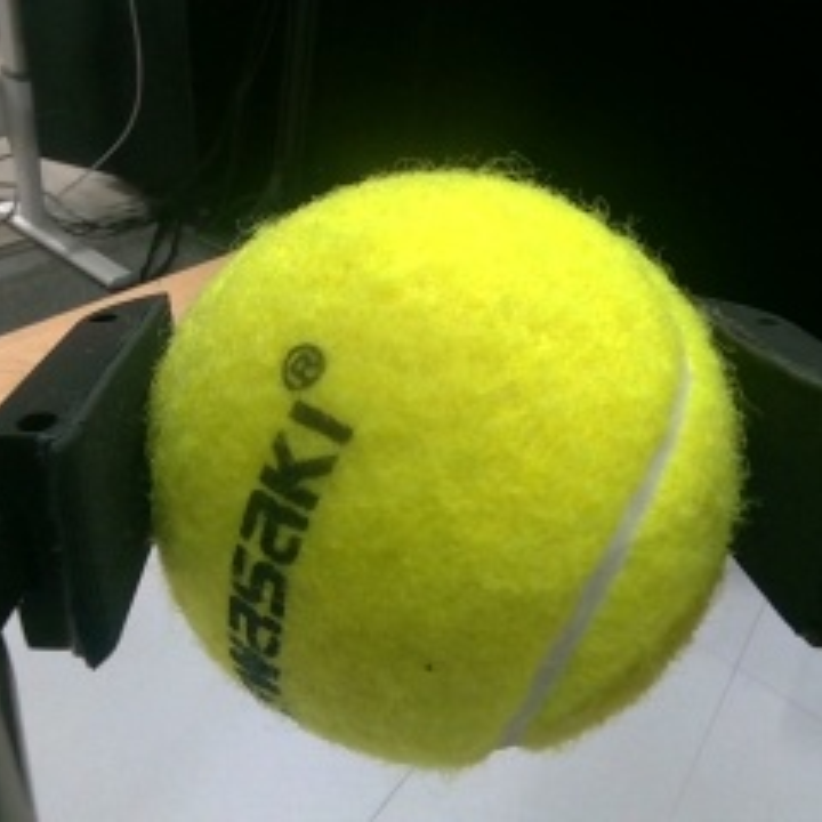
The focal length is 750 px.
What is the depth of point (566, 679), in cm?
7.4
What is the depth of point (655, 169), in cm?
113.6
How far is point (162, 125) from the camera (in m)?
1.88
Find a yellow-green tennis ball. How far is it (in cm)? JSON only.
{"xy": [443, 443], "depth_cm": 6.9}
